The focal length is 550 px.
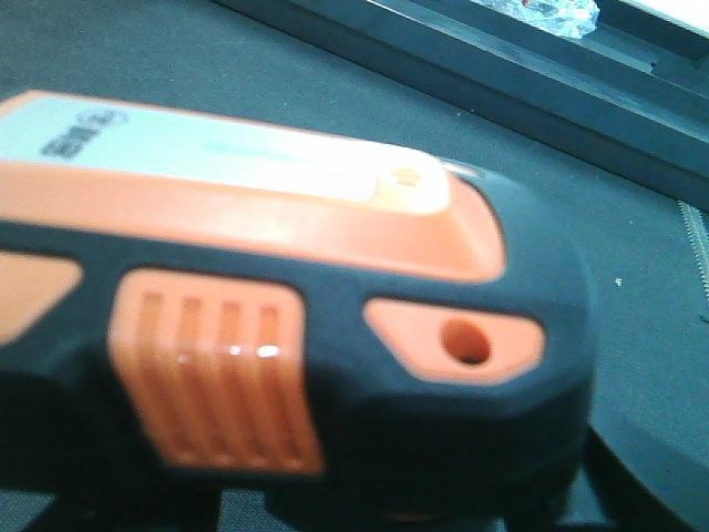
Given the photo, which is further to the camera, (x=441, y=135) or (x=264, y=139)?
(x=441, y=135)

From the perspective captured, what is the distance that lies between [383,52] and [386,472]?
0.693m

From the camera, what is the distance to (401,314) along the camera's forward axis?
60mm

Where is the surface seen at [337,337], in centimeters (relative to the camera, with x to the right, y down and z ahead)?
(-0.2, 0.9, 5.7)

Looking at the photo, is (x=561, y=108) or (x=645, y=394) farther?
(x=561, y=108)

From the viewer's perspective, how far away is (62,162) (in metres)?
0.067

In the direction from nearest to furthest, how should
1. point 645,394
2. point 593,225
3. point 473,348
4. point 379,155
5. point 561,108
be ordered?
point 473,348 → point 379,155 → point 645,394 → point 593,225 → point 561,108

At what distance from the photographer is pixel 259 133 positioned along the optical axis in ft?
0.272

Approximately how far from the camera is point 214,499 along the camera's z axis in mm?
92

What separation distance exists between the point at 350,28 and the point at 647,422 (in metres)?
0.543

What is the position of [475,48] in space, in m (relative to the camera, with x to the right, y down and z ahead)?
(0.144, -0.241, 0.655)

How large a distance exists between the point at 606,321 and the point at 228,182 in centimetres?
51.1

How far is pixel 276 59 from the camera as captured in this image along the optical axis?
0.700m

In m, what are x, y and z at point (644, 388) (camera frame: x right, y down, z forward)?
(0.241, 0.115, 0.460)

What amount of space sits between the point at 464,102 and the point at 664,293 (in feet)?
1.060

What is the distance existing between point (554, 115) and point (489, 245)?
0.677 meters

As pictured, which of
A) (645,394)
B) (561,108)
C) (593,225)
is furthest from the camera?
(561,108)

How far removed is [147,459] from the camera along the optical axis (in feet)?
0.210

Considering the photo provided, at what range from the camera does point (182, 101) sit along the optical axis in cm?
57.2

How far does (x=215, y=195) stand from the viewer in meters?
0.066

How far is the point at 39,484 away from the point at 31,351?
23mm

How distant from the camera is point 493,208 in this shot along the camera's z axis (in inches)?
2.85

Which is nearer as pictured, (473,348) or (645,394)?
(473,348)
